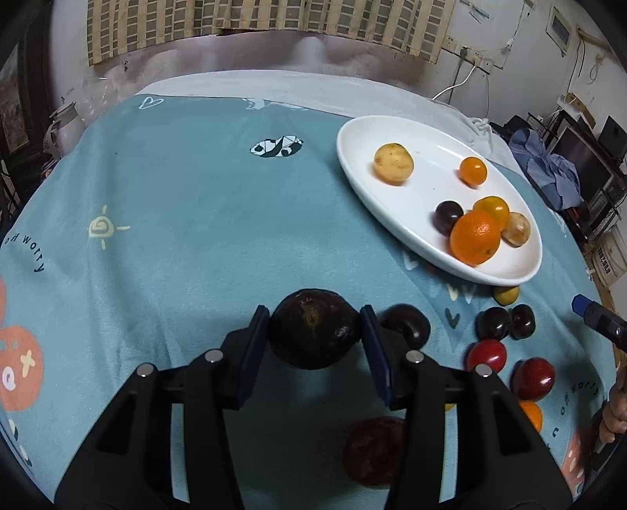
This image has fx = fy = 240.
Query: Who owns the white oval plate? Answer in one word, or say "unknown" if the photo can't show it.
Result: unknown
Query: Work out how far the blue printed cloth seen at <176, 204> is from the camera's viewpoint. Answer in a sentence.
Result: Its depth is about 173 mm.
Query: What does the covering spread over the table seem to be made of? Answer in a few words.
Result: Fabric, with printed drawings
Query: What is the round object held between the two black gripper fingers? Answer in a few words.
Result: A dark brown, round fruit
